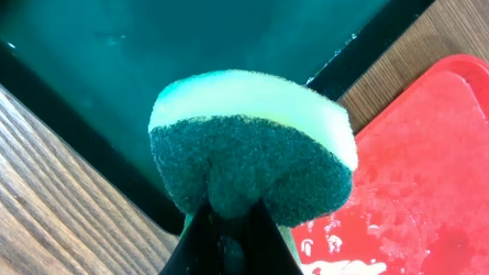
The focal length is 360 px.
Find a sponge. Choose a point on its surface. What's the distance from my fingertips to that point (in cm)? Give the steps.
Where the fingertips would meet: at (231, 218), depth ~ 9.5 cm
Sponge: at (252, 138), depth ~ 7.6 cm
Forward = object depth - fingertip depth = 7.6 - 9.5 = -1.9 cm
Right of the fingertips ~ 0.5 cm
Down from the fingertips ~ -2.4 cm
Straight-line distance = sqrt(forward**2 + right**2 + down**2) = sqrt((-1.9)**2 + 0.5**2 + (-2.4)**2) = 3.1 cm
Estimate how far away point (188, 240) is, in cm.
7.1
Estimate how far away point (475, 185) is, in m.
0.318
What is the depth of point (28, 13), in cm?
20.7
